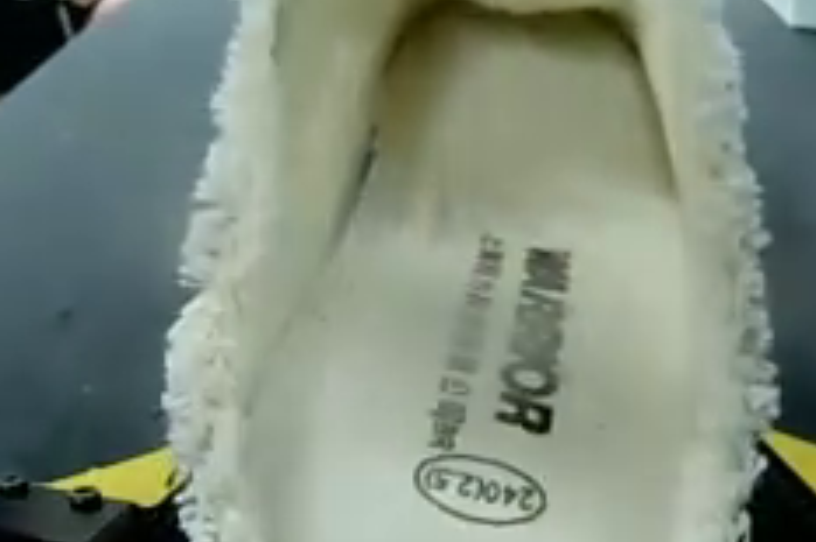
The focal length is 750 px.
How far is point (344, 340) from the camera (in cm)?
11.5
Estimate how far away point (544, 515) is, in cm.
8.8
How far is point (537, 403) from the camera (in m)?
0.108
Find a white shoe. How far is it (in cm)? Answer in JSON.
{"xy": [474, 372], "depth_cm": 11.3}
